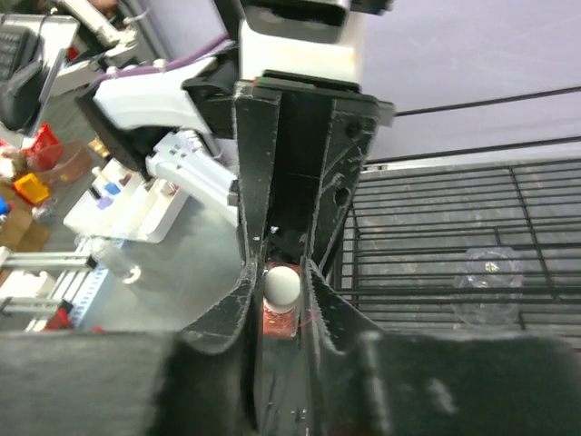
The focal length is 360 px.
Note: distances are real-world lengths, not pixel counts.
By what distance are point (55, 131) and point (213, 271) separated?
3036mm

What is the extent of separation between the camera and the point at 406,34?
1.858ft

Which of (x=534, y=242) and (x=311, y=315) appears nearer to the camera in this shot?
(x=311, y=315)

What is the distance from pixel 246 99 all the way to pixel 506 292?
37.0cm

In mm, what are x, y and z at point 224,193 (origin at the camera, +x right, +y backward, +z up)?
(-86, -478, 35)

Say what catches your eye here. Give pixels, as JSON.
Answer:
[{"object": "clear plastic cup", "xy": [488, 277]}]

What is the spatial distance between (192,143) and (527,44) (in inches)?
21.01

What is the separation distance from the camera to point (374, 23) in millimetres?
563

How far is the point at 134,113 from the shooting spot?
1.345 feet

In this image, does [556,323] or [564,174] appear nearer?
[556,323]

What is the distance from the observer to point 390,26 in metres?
0.562

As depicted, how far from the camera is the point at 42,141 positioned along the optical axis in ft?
8.929

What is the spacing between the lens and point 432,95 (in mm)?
640

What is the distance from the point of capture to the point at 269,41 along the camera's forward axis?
0.165 m

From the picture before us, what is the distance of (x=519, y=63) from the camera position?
568 mm

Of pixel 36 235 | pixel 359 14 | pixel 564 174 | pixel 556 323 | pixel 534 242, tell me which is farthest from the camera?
pixel 36 235

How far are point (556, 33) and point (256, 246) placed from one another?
614 mm

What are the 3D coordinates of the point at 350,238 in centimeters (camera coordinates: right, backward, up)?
(10.8, -61.8, -3.4)
